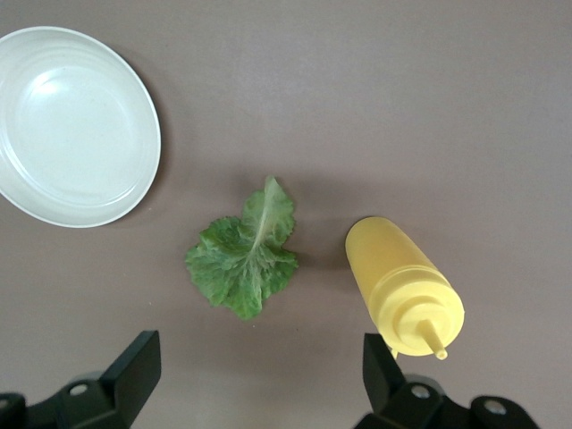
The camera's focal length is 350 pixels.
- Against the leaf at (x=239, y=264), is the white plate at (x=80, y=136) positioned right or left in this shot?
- left
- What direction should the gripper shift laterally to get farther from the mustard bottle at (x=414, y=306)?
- left
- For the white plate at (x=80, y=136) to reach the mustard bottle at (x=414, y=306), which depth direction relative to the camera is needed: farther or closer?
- closer
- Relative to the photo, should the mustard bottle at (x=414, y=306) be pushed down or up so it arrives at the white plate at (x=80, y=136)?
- up
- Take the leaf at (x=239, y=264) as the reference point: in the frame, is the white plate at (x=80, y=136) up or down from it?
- up
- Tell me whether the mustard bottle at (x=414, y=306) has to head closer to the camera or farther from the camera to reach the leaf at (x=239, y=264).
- farther
